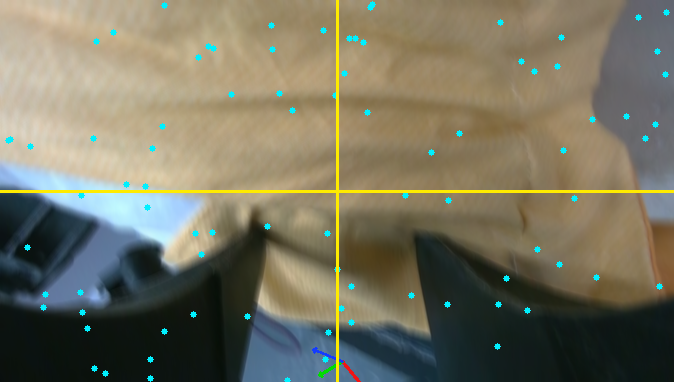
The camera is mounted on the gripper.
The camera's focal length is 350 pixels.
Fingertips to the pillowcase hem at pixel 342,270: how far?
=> 1.8 cm.
